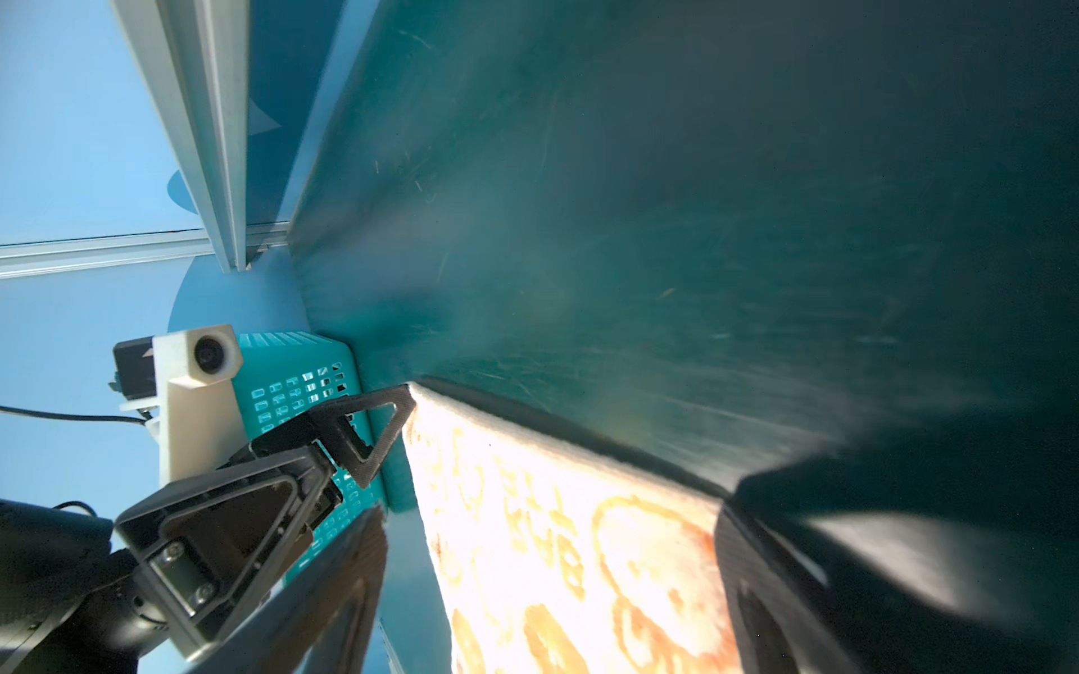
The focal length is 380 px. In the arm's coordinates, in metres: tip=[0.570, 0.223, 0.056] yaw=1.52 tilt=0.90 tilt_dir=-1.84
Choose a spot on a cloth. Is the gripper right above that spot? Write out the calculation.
Cloth: pixel (571, 543)
Spot straight below the gripper: (626, 468)
Error right in the picture ~ -0.023 m
Error up in the picture ~ -0.044 m
Picture right, in the arm's axes = (cos(yaw), sin(yaw)) = (cos(1.52), sin(1.52)) = (0.051, 0.999)
Picture up, in the arm's axes = (-sin(yaw), cos(yaw)) = (-0.999, 0.051)
Move = error right * picture right + error up * picture up = -0.023 * (0.051, 0.999) + (-0.044) * (-0.999, 0.051) = (0.043, -0.025) m
Goal = tip + move = (0.570, 0.223) + (0.043, -0.025) = (0.613, 0.198) m
Length of the move = sqrt(0.043**2 + (-0.025)**2) = 0.050 m
Lined up (within 0.02 m)? 0.050 >= 0.02, so no
